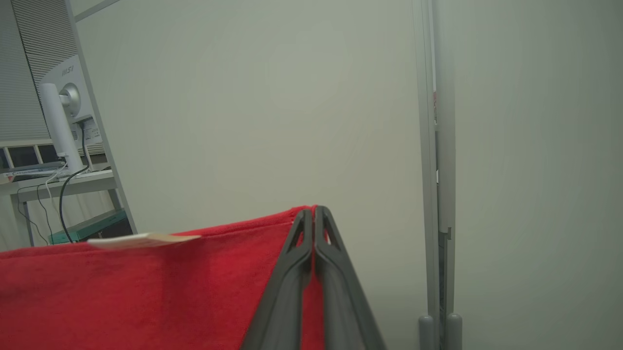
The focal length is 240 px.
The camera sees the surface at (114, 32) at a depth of 66 cm.
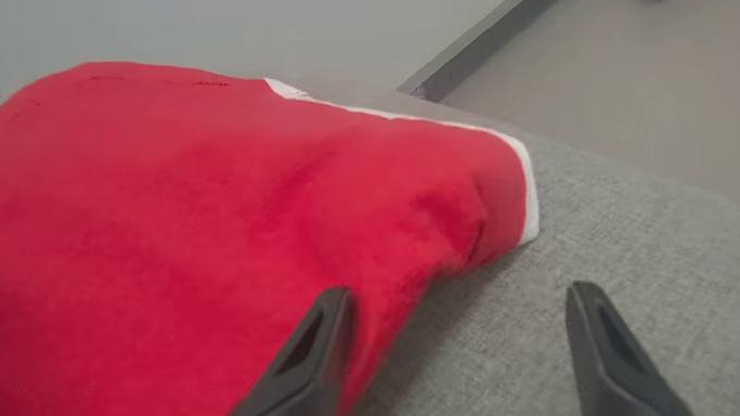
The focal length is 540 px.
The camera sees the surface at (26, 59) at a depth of 50 cm.
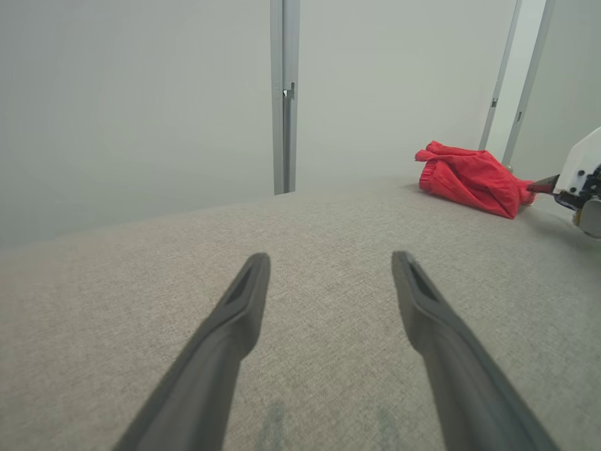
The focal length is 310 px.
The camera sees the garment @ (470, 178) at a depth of 38 cm.
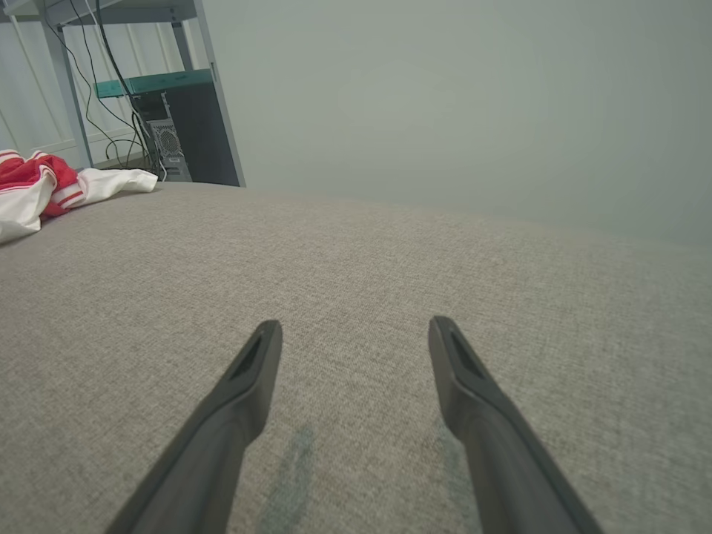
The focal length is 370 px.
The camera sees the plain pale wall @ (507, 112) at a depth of 51 cm.
